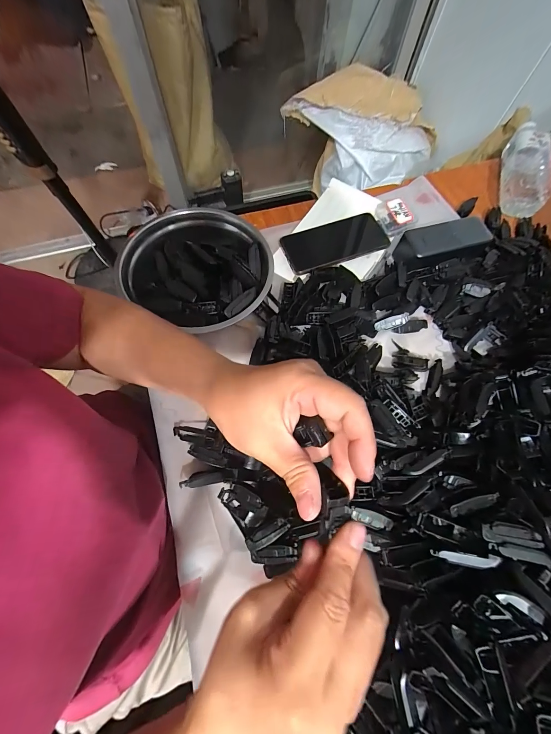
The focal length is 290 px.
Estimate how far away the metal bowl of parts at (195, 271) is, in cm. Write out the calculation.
Endpoints: (115, 270), (274, 270)
Physical size ≈ 22.6 cm
Apparent size = 274 - 115 = 159 px
Depth = focal length · physical size / apparent size = 290 · 22.6 / 159 = 41.2 cm
